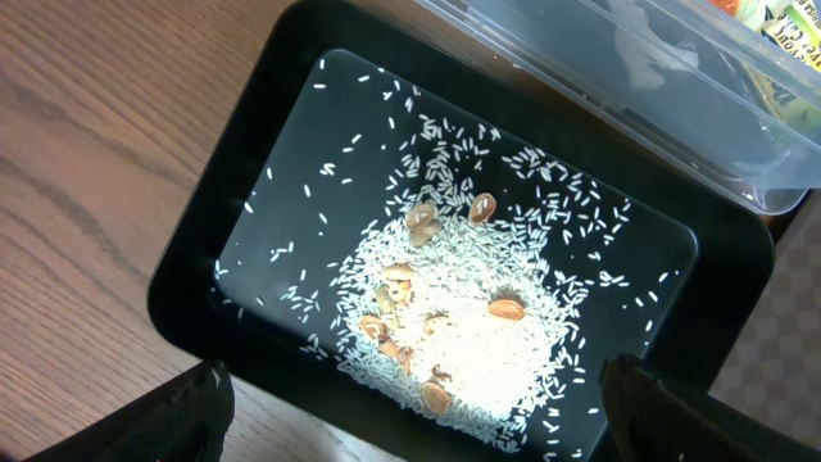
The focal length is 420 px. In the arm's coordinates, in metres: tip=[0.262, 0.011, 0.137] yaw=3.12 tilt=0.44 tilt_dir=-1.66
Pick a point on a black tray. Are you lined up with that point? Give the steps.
Black tray: pixel (713, 232)
Going straight down, the gripper lands at: (403, 286)
Offset right in the image ≈ 0.171 m
Offset up in the image ≈ 0.033 m
Image right, in the arm's axes = (cos(yaw), sin(yaw)) = (cos(3.12), sin(3.12)) = (-1.000, 0.022)
Image up, in the arm's axes = (-sin(yaw), cos(yaw)) = (-0.022, -1.000)
Move = offset right × image right + offset up × image up = 0.171 × (-1.000, 0.022) + 0.033 × (-0.022, -1.000) = (-0.172, -0.029) m
Target = tip + move = (0.262, 0.011) + (-0.172, -0.029) = (0.090, -0.018) m
Length of the move = √((-0.172)² + (-0.029)²) = 0.174 m
Lined up (within 0.02 m)? 0.174 ≥ 0.02, so no
